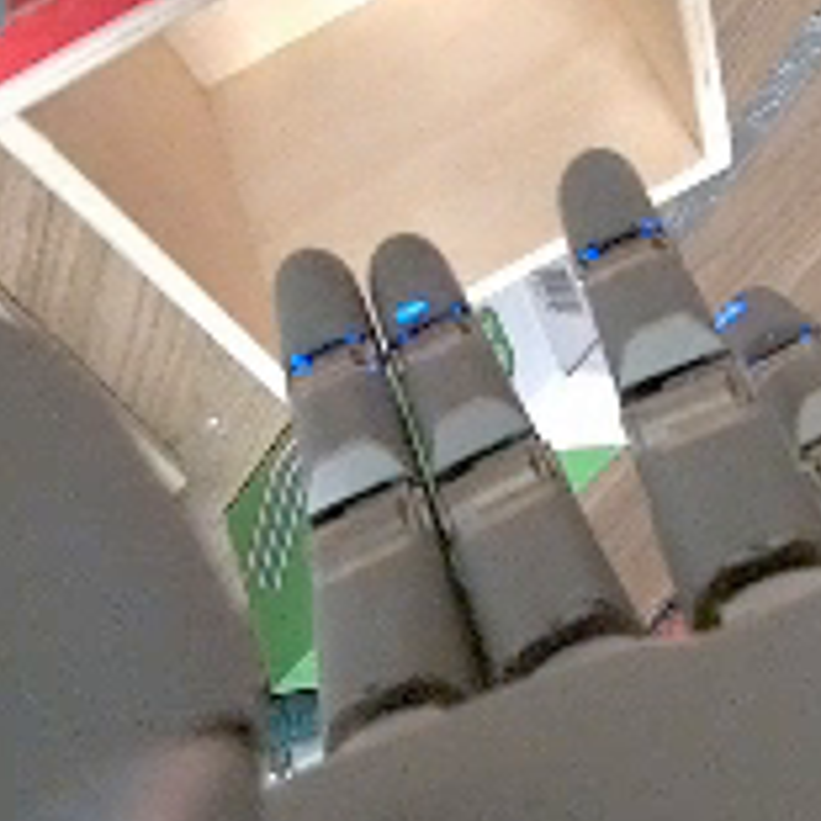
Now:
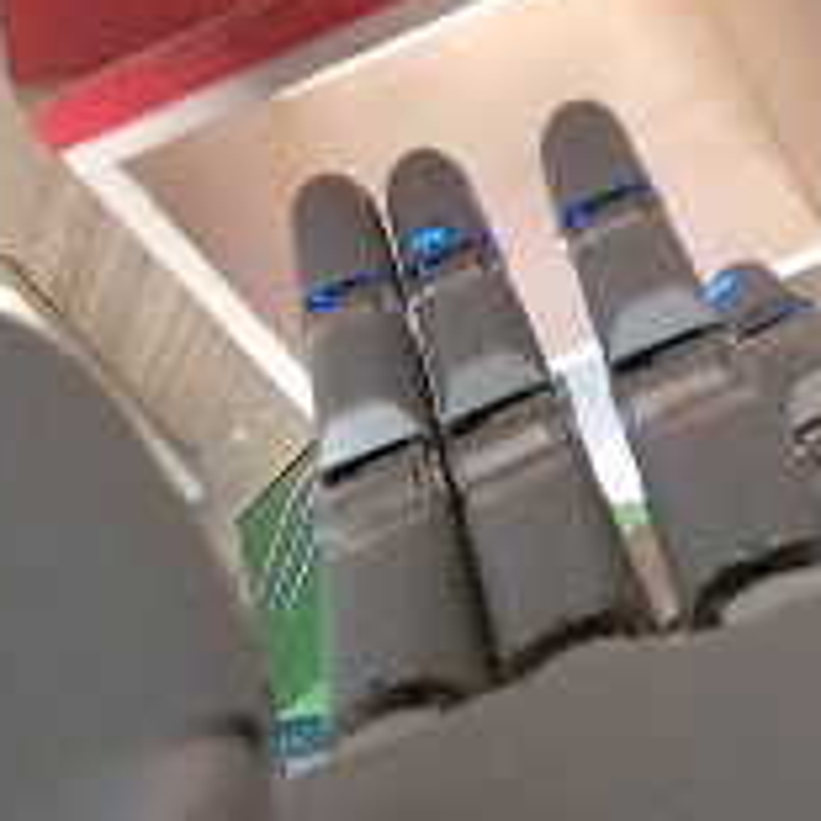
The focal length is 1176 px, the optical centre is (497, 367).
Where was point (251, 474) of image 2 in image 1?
[231, 463]
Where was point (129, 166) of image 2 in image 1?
[28, 116]
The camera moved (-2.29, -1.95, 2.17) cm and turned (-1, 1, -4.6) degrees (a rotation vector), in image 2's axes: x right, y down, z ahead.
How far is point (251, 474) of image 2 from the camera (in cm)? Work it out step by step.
In image 1: (231, 463)
Lens distortion: small, but non-square pixels can throw off triangulation
Estimated depth ≈ 44.0 cm
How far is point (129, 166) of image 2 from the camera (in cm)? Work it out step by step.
In image 1: (28, 116)
Lens distortion: small, but non-square pixels can throw off triangulation
Estimated depth ≈ 15.7 cm
